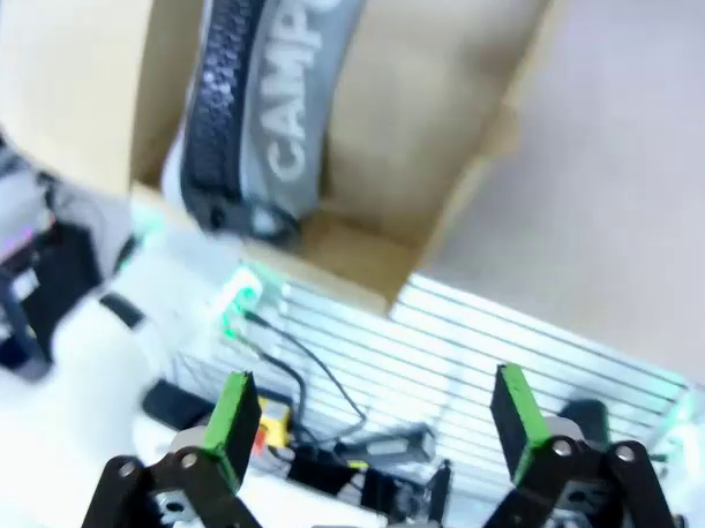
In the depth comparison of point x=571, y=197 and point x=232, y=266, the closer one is point x=571, y=197.
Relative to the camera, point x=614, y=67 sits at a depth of 7.8 in.
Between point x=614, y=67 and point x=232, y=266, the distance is 17.9 in.
